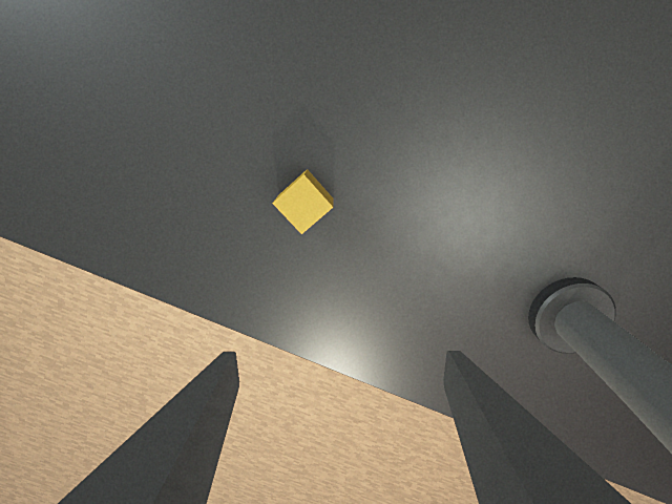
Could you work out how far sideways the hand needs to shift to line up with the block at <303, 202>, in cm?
Left by 3.5 cm.
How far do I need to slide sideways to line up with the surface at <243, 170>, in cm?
Left by 10.1 cm.
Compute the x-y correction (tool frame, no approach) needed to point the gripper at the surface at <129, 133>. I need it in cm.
Left by 21.4 cm, up by 4.4 cm.
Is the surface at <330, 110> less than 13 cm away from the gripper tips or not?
No.
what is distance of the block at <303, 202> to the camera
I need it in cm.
About 37.5 cm.
